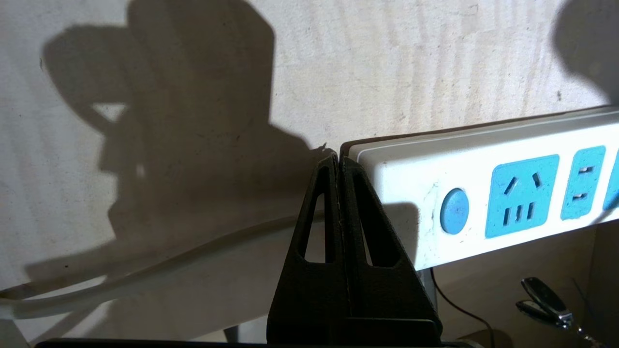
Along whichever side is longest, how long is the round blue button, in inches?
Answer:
0.8 in.
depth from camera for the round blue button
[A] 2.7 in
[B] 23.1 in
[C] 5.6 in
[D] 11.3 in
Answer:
C
